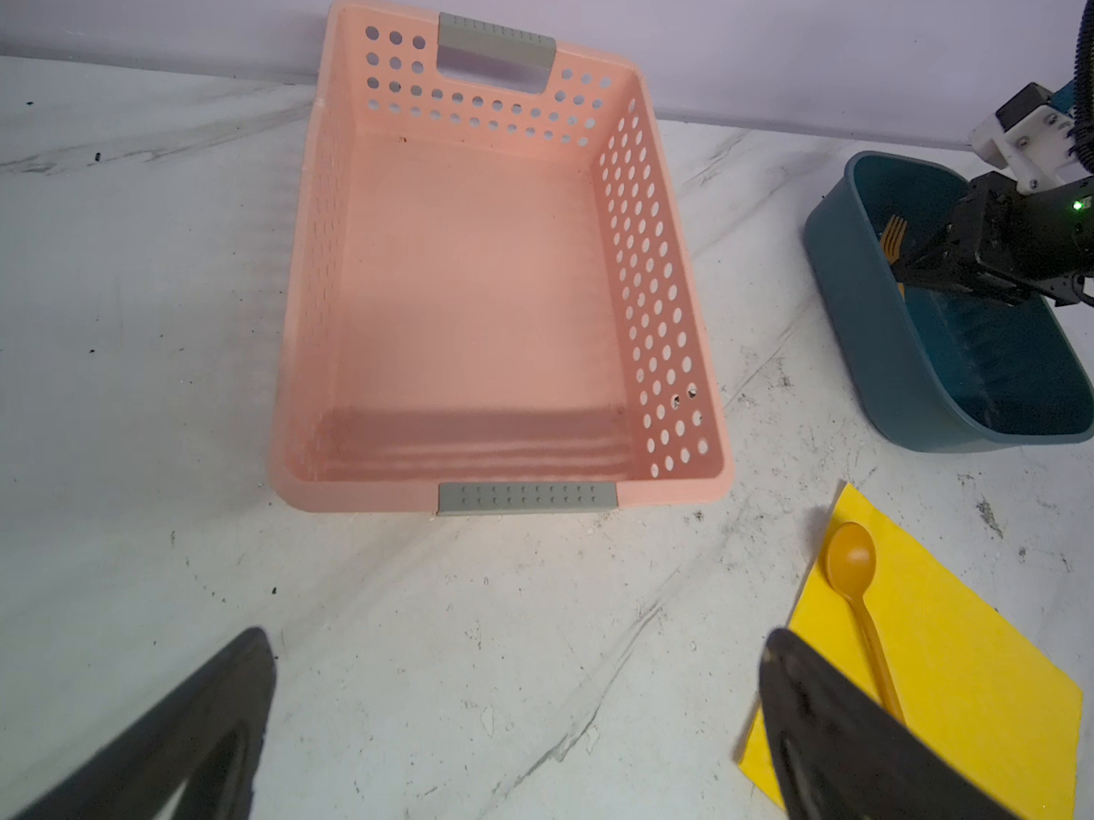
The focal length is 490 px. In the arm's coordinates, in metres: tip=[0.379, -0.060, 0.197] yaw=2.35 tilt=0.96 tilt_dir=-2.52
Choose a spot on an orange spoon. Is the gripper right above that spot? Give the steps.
Orange spoon: at (848, 558)
Spot straight below the gripper: (440, 657)
Offset right in the image ≈ 0.260 m
Offset up in the image ≈ 0.051 m
Image right, in the arm's axes = (cos(yaw), sin(yaw)) = (cos(2.35), sin(2.35)) = (-0.703, 0.711)
Image up, in the arm's axes = (-sin(yaw), cos(yaw)) = (-0.711, -0.703)
Move = offset right × image right + offset up × image up = 0.260 × (-0.703, 0.711) + 0.051 × (-0.711, -0.703) = (-0.219, 0.149) m
Goal = tip + move = (0.379, -0.060) + (-0.219, 0.149) = (0.160, 0.089) m
Length of the move = √((-0.219)² + 0.149²) = 0.265 m
Lined up (within 0.02 m)? 0.265 ≥ 0.02, so no
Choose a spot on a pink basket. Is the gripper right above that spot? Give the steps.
Pink basket: at (499, 366)
Spot straight below the gripper: (440, 657)
Offset right in the image ≈ 0.027 m
Offset up in the image ≈ 0.158 m
Image right, in the arm's axes = (cos(yaw), sin(yaw)) = (cos(2.35), sin(2.35)) = (-0.703, 0.711)
Image up, in the arm's axes = (-sin(yaw), cos(yaw)) = (-0.711, -0.703)
Move = offset right × image right + offset up × image up = 0.027 × (-0.703, 0.711) + 0.158 × (-0.711, -0.703) = (-0.131, -0.092) m
Goal = tip + move = (0.379, -0.060) + (-0.131, -0.092) = (0.248, -0.152) m
Length of the move = √((-0.131)² + (-0.092)²) = 0.160 m
Lined up (within 0.02 m)? 0.160 ≥ 0.02, so no
